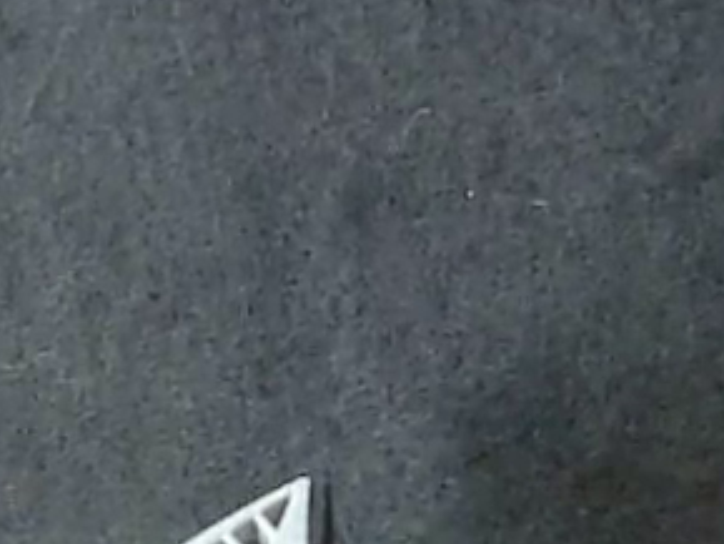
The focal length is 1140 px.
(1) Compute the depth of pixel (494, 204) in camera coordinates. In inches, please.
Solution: 5.9 inches
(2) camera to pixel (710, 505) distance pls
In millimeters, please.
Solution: 134 millimeters
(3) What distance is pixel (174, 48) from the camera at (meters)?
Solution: 0.172 meters
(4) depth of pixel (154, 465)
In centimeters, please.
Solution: 16.3 centimeters
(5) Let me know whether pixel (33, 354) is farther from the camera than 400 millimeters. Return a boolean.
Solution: False
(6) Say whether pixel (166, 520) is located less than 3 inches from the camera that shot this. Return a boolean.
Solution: False
